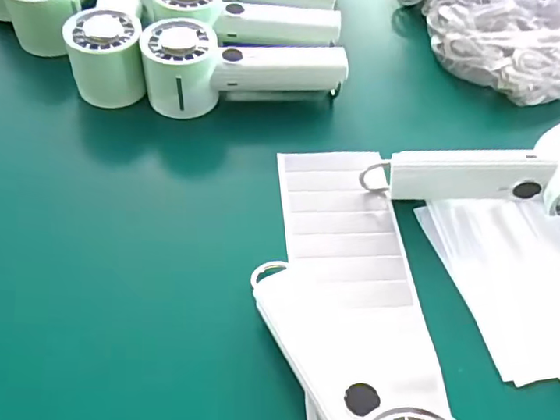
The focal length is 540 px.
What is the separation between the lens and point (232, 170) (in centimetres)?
47.6

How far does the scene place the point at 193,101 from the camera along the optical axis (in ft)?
1.51

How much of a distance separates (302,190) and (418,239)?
9.9 cm

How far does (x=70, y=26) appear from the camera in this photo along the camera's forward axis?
44.3cm

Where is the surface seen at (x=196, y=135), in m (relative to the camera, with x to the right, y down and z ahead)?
(-0.073, -0.066, 0.477)

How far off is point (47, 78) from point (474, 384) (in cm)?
43.6

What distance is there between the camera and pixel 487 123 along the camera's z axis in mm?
510

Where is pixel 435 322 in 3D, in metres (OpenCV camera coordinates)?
(0.107, 0.077, 0.371)

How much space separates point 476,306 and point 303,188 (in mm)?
158

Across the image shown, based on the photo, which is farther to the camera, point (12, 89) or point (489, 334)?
point (12, 89)

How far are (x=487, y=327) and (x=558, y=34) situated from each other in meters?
0.30

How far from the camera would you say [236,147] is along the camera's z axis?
481mm

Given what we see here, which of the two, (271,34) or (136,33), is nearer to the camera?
(136,33)

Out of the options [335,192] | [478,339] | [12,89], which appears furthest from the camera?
[12,89]

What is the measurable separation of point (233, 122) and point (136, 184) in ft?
0.34

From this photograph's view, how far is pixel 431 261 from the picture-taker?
1.320 ft

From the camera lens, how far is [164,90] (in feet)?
1.48

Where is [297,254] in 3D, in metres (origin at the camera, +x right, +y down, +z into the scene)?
(0.013, 0.033, 0.401)

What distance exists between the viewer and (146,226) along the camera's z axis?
456 mm

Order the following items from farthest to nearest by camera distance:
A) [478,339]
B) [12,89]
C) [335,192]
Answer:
[12,89] > [335,192] > [478,339]

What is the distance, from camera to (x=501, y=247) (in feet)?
1.33

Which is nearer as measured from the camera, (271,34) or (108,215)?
(108,215)

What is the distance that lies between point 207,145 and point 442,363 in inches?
10.33
